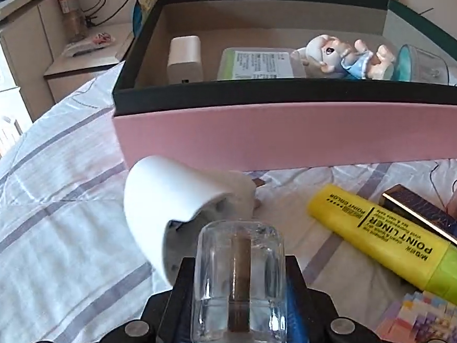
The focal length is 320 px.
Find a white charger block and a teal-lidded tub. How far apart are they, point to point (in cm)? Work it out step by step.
White charger block: pixel (185, 58), depth ≈ 19.9 cm
Teal-lidded tub: pixel (420, 62), depth ≈ 18.5 cm
Gap across the image ≈ 16.1 cm
Depth gap = 19.9 - 18.5 = 1.4 cm
Straight-line distance = sqrt(gap across the image^2 + depth gap^2) = sqrt(16.1^2 + 1.4^2) = 16.2 cm
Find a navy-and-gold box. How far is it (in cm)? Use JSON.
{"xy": [441, 227], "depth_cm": 13.3}
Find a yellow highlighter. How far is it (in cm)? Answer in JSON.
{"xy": [399, 245], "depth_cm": 12.8}
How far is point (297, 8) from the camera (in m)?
0.323
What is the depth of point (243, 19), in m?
0.328
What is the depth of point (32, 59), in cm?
83.2
